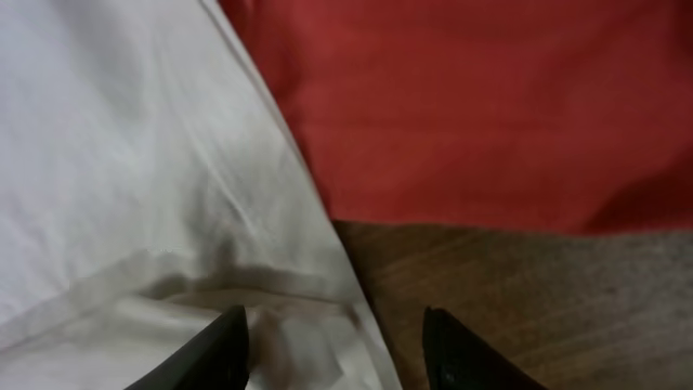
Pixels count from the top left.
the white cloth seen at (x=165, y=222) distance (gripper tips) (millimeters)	77
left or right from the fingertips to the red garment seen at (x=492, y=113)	right
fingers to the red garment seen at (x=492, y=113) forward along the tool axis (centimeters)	3.5
